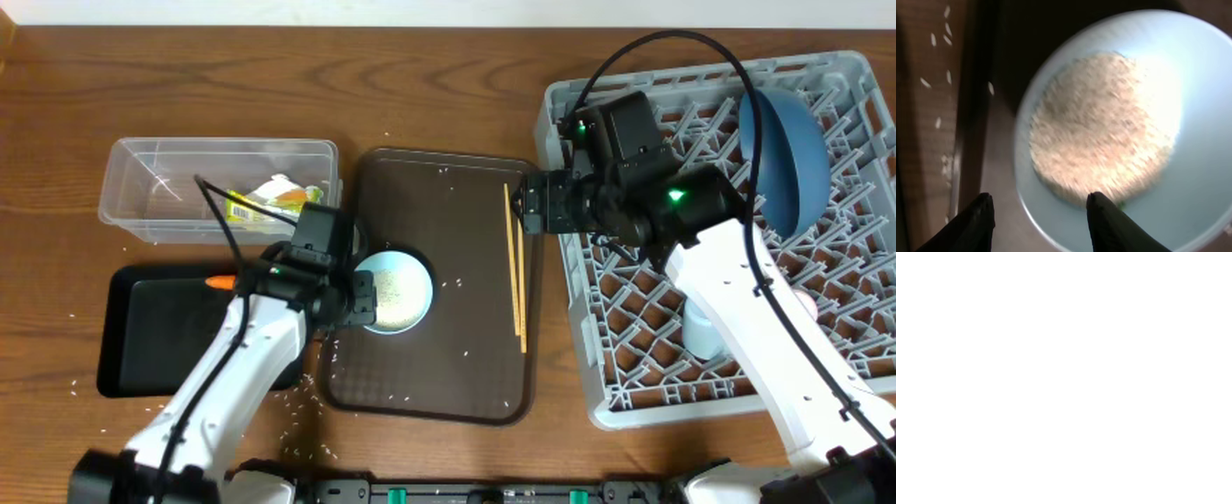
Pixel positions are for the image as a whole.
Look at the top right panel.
**Question:** Report the horizontal and vertical correction that brings the gripper in line with the small light-blue cup at (1216,135).
[1] 93 millimetres right / 10 millimetres up [2] 93 millimetres left / 10 millimetres up
**Answer:** 1

**Question:** Looking down the gripper's axis, how far ahead of the tips is the small light-blue cup at (1216,135)?
[1] 67 millimetres [2] 37 millimetres
**Answer:** 2

